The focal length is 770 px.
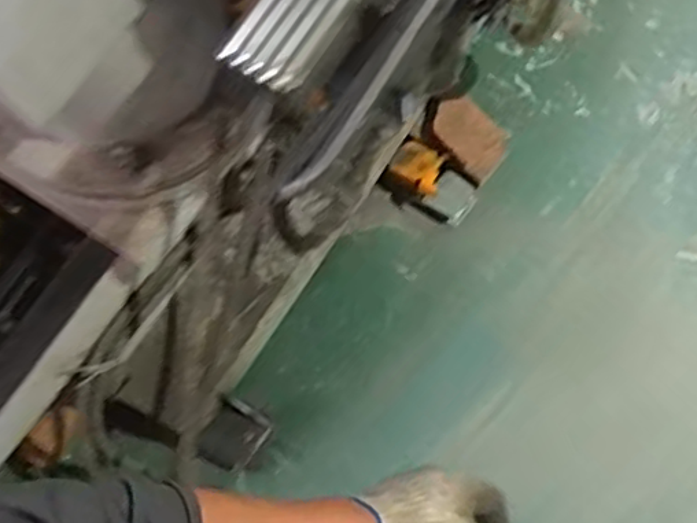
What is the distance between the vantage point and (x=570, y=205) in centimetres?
160.7

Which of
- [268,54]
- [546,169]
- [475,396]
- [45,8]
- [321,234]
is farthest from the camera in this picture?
[546,169]

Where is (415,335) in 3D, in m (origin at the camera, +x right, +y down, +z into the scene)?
(0.131, 0.146, 1.509)

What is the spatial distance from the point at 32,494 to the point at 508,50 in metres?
1.492

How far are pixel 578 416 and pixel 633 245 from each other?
0.369 m

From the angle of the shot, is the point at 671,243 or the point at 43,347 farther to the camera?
the point at 671,243

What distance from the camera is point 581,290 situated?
154.2 cm

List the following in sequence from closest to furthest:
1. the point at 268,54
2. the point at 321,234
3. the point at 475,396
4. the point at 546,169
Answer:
the point at 268,54, the point at 321,234, the point at 475,396, the point at 546,169

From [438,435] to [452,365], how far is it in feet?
0.445

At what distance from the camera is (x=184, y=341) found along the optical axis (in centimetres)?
130.4

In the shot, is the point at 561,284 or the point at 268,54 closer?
the point at 268,54

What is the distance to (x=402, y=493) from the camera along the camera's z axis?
2.000 ft

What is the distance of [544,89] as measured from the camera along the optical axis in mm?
1684

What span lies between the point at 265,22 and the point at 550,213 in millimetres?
1154

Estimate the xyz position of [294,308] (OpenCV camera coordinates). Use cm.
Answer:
(-11.1, 9.6, 157.3)

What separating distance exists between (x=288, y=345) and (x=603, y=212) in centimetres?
71.0

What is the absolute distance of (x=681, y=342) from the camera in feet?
4.920

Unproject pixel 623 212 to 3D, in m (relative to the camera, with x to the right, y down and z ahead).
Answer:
(0.573, -0.103, 1.593)

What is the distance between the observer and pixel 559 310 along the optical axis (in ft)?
5.041

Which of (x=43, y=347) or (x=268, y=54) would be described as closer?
(x=268, y=54)

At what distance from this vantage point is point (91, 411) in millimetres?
1112

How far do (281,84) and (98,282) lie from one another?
22.49 inches

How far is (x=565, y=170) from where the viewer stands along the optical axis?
64.37 inches
